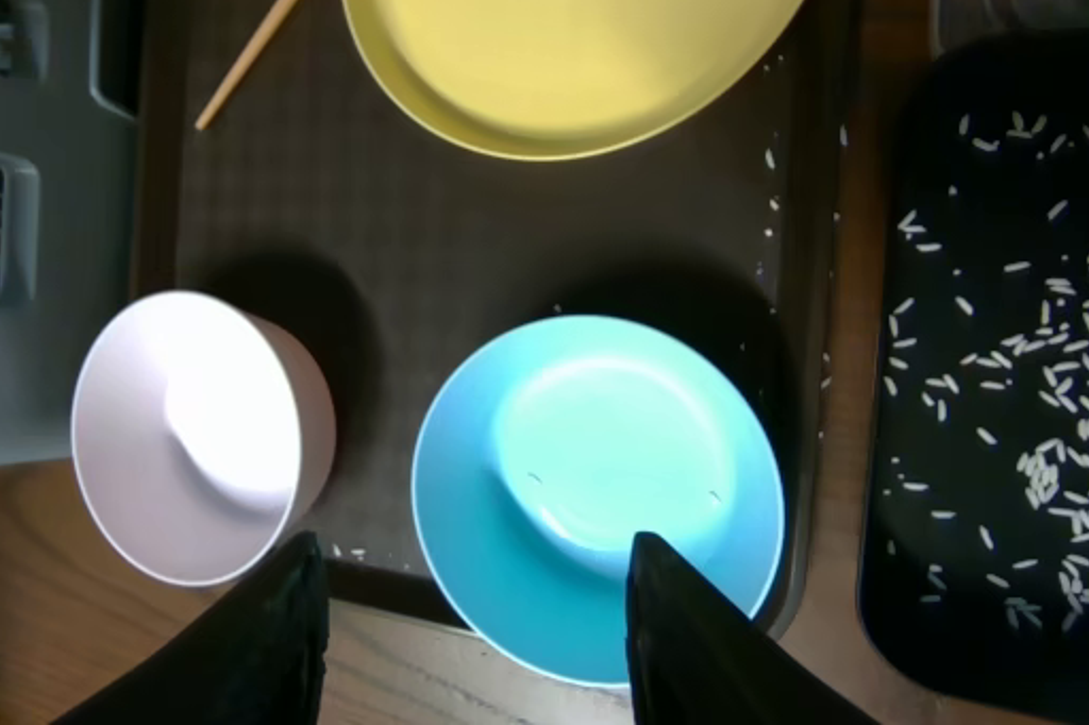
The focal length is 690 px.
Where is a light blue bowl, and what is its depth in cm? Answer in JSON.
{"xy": [594, 441], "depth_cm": 26.3}
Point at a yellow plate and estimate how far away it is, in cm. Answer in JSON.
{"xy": [547, 58], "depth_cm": 27.0}
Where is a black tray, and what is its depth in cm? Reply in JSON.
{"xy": [396, 243], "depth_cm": 29.5}
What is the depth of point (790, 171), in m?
0.242
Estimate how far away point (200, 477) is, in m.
0.330
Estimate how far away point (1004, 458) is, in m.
0.220
